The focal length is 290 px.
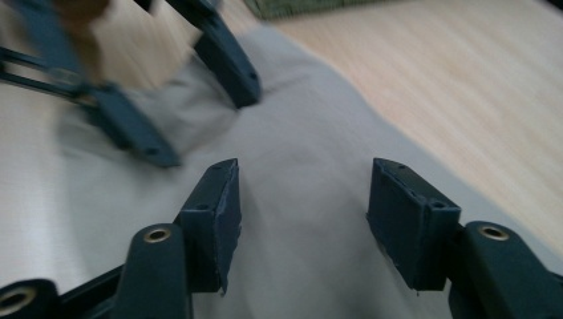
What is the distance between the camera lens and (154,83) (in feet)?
0.618

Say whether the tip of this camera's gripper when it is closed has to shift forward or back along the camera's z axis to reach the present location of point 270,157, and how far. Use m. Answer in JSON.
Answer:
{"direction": "forward", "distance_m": 0.052}

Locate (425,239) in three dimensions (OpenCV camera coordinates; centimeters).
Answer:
(3.6, 2.0, 7.1)

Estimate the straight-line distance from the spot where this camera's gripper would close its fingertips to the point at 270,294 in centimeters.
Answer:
4.8

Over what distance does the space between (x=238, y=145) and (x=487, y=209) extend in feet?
0.515

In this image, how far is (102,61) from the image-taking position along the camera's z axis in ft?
0.628

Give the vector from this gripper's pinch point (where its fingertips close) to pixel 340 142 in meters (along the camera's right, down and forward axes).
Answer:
(0.027, -0.016, 0.063)

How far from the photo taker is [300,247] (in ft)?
0.427

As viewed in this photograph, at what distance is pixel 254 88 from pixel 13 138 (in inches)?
5.19

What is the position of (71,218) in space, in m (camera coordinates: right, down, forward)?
(-0.099, 0.028, 0.135)

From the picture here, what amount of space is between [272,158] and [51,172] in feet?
0.373

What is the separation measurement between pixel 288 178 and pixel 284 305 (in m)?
0.065

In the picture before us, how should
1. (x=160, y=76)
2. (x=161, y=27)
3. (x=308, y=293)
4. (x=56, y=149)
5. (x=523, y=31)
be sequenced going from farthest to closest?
(x=523, y=31), (x=161, y=27), (x=160, y=76), (x=56, y=149), (x=308, y=293)

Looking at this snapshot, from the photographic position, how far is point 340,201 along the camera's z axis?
0.502 feet

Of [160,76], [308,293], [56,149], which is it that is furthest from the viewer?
[160,76]

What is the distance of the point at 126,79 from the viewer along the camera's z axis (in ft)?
0.611

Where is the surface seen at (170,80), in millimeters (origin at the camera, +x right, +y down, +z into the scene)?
(-72, -51, 187)

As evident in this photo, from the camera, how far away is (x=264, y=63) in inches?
8.10

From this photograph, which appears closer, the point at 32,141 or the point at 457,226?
the point at 457,226

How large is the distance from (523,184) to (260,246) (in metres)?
0.186

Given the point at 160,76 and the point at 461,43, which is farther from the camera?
the point at 461,43

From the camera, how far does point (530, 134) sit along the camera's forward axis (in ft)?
0.727

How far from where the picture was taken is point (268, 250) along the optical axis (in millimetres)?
127

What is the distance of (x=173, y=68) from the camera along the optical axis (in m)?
0.198

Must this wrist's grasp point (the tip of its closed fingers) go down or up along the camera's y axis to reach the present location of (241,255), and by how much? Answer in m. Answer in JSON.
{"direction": "down", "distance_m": 0.035}

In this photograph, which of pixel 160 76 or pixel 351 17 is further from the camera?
pixel 351 17

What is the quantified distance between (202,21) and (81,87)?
60 millimetres
